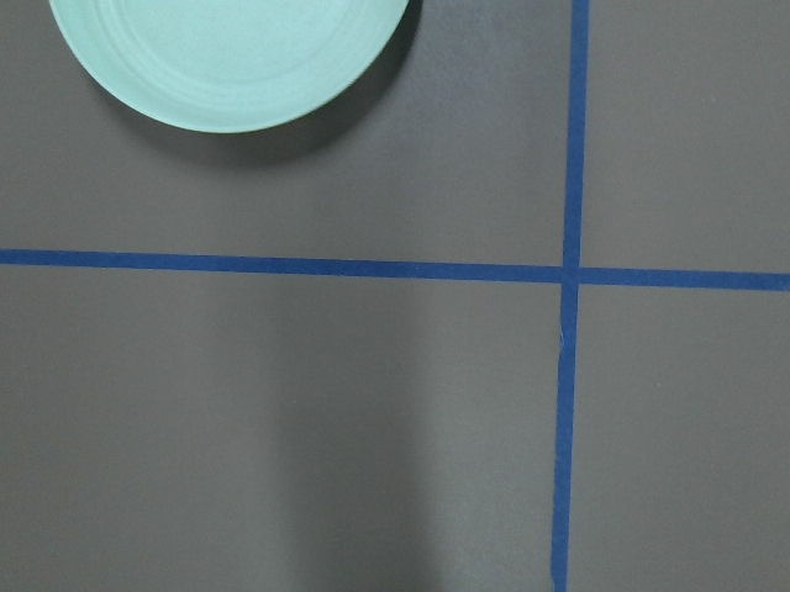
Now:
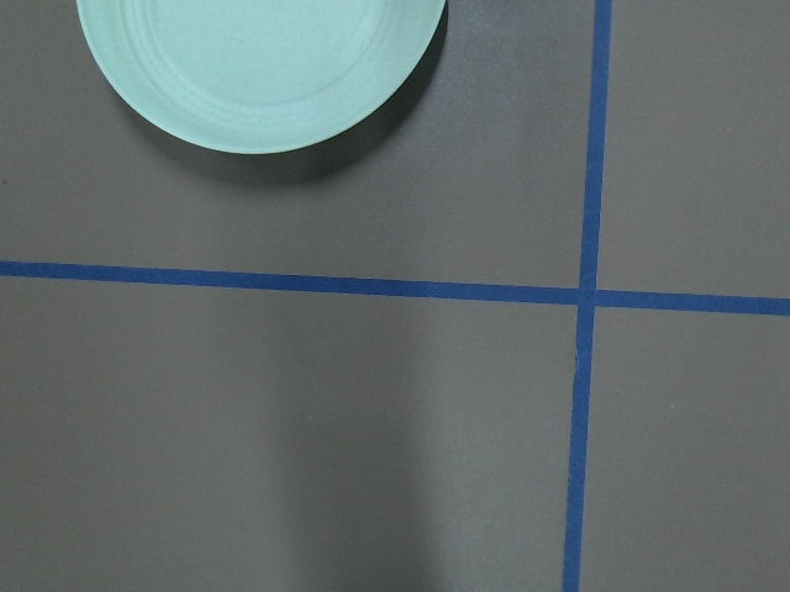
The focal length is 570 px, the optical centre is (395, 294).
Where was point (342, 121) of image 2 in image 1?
[317, 99]
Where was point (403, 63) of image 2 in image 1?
[377, 38]
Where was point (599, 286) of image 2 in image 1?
[582, 264]
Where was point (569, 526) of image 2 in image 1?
[556, 507]
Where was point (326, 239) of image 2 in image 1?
[305, 220]
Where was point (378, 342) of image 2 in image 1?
[360, 323]
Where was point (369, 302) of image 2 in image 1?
[350, 283]
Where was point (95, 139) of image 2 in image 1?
[73, 125]
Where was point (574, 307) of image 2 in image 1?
[558, 286]
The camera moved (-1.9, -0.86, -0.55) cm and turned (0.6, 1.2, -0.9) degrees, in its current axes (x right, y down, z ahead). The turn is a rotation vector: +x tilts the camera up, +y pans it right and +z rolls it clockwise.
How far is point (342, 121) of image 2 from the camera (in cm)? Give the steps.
Match in image 1: (317, 99)
Lens distortion: small
With the camera's turn undone = (317, 99) rotated by (-0.6, -1.2, 0.9) degrees = (308, 104)
Shift in x = 308 - 342 = -34 px
Pixels from centre = 308 - 395 = -87 px
Depth = (focal length * move right - pixels from centre * move ahead) / shift = (570 * (-1.9) - (-87) * (-0.55)) / (-34) = (-1083 - 47.85) / (-34) = -1130.85 / (-34) = 33.3 cm
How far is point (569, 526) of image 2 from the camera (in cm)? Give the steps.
Match in image 1: (556, 507)
Lens distortion: small
With the camera's turn undone = (556, 507) rotated by (-0.6, -1.2, 0.9) degrees = (540, 515)
Shift in x = 540 - 569 = -29 px
Pixels from centre = 540 - 395 = 145 px
Depth = (focal length * move right - pixels from centre * move ahead) / shift = (570 * (-1.9) - 145 * (-0.55)) / (-29) = (-1083 - (-79.75)) / (-29) = -1003.25 / (-29) = 34.6 cm
